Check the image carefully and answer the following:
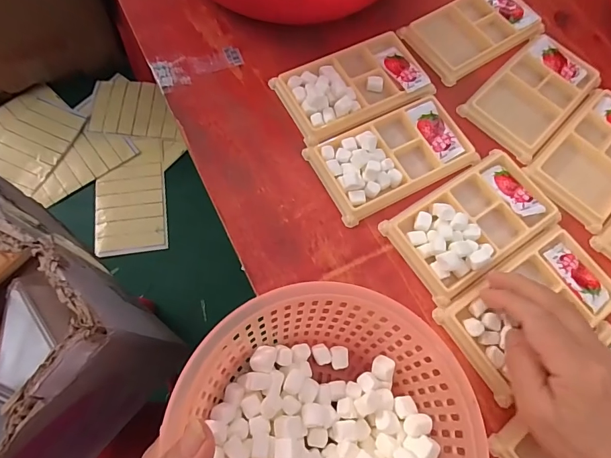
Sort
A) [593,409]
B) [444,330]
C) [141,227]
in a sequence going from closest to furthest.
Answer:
[593,409], [444,330], [141,227]

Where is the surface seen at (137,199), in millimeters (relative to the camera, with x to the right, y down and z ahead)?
(-426, -74, 1013)

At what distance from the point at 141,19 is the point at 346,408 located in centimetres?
39.7

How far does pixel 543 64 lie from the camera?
15.23 inches

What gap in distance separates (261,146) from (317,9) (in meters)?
0.13

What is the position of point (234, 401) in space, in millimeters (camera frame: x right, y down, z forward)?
(-45, 109, 252)

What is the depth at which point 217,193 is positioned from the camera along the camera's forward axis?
1.089ft

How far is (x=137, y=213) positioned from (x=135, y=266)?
0.14 m

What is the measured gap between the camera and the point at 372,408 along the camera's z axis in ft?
0.83

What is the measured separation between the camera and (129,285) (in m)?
0.95

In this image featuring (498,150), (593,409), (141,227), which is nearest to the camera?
(593,409)

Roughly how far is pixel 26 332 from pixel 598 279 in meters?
0.62

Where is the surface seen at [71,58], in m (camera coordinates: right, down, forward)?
(-0.614, -0.448, 1.044)

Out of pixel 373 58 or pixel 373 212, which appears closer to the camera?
pixel 373 212

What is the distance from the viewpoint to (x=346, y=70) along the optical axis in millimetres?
374

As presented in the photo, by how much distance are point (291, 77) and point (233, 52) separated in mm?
67

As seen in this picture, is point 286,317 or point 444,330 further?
point 444,330

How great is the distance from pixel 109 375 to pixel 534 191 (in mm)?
403

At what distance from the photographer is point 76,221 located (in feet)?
3.17

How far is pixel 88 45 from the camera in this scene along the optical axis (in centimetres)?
106.7

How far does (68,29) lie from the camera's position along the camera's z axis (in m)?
1.00

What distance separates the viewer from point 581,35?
0.42 metres

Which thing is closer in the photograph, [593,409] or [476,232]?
[593,409]
